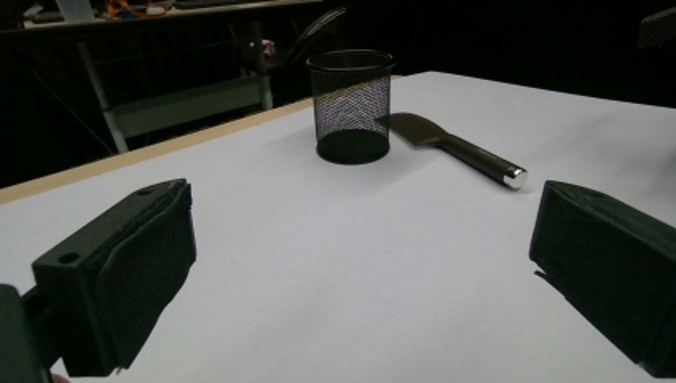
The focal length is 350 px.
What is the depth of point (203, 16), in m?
1.008
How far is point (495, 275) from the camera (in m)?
0.226
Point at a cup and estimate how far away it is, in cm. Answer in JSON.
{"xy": [351, 72], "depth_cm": 31.0}
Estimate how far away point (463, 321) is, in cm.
19.8
